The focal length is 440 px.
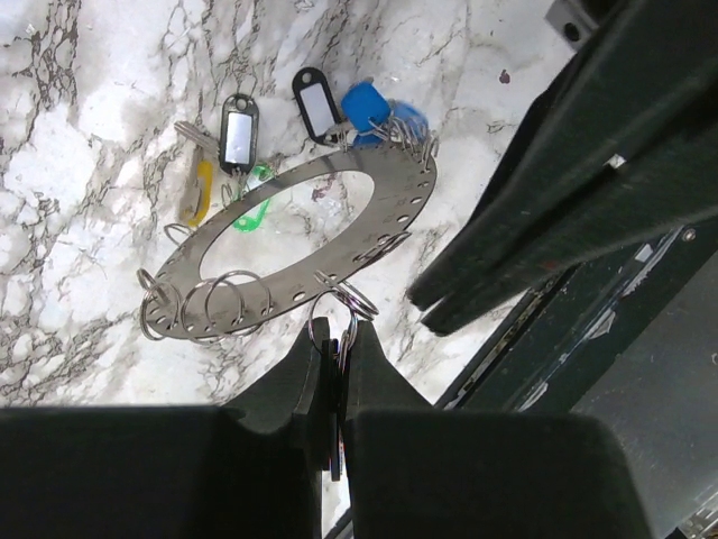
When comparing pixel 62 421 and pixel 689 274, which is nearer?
pixel 62 421

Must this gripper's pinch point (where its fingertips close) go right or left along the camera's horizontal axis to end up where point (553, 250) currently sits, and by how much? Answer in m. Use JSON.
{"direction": "right", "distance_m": 0.048}

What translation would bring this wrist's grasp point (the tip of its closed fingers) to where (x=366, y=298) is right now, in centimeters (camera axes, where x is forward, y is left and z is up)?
(20.3, -1.0, 0.0)

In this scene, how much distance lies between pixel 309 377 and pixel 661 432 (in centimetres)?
61.6

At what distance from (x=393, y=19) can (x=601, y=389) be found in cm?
42.5

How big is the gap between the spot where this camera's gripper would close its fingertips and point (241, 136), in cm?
17.9

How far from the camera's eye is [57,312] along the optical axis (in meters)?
0.305

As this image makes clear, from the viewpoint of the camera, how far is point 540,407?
466mm

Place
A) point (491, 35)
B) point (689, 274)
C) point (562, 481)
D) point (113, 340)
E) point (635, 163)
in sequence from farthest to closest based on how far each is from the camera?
1. point (689, 274)
2. point (113, 340)
3. point (491, 35)
4. point (635, 163)
5. point (562, 481)

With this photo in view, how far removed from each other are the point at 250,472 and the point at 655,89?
0.087 meters

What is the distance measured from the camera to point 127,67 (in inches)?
9.85

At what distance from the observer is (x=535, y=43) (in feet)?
0.971

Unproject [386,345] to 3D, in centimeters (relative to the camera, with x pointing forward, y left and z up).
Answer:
(38.4, -2.1, -6.1)

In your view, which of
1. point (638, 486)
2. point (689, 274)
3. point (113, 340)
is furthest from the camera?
point (638, 486)

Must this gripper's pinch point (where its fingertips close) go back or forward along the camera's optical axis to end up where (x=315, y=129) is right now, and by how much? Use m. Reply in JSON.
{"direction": "forward", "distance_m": 0.129}

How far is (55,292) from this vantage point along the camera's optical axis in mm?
298

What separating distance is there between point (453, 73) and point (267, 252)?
178mm

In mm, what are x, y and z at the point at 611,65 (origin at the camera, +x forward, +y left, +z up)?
(77, -44, 37)

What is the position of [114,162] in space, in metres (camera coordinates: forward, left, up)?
(0.271, 0.154, 0.070)

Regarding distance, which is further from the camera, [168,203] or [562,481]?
[168,203]

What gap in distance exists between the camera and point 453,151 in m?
0.318

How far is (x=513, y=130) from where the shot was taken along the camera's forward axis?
321 millimetres

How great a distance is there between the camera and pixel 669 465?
58.3cm

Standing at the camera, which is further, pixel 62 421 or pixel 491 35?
pixel 491 35

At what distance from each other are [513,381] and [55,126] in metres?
0.428

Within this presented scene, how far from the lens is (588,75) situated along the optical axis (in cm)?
8.0

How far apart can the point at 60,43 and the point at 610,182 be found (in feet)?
0.935
